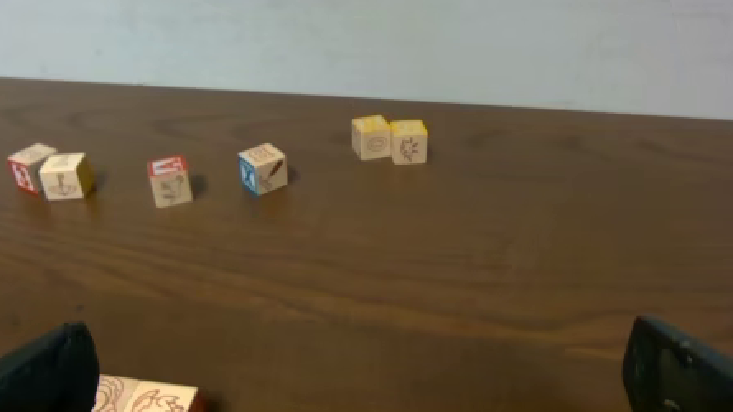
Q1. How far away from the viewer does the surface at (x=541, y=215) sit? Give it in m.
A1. It's about 0.419 meters away.

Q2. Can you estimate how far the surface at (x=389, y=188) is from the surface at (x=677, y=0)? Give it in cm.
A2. Straight line: 32.3 centimeters.

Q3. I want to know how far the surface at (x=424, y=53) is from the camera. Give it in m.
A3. Around 0.560 meters.

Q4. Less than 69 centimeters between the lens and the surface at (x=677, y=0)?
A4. yes

